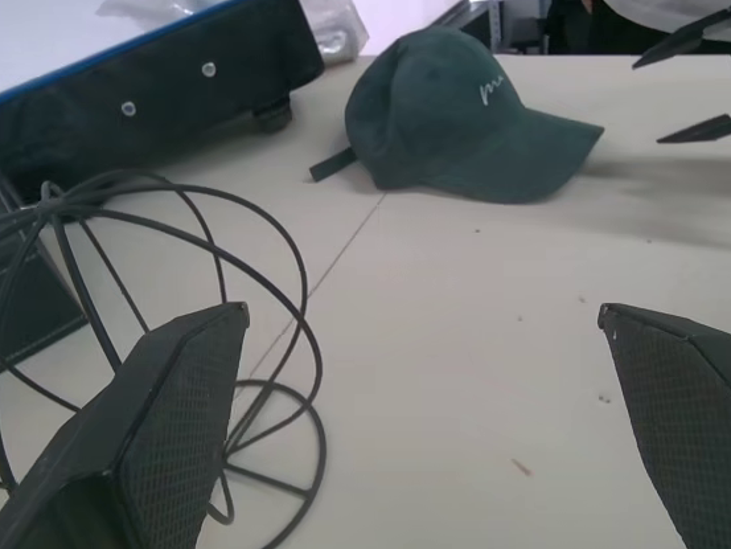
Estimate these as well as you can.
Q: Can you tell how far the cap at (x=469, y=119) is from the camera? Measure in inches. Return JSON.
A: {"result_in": 18.7}
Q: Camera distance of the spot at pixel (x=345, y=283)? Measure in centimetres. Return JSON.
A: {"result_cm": 40.7}
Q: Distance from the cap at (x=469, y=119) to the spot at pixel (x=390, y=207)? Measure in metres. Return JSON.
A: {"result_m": 0.107}
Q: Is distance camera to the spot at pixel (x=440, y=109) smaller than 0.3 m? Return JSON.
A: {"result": false}
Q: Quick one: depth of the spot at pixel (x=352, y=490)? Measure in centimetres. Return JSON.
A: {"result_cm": 27.8}
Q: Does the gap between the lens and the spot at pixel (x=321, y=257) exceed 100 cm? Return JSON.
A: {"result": false}
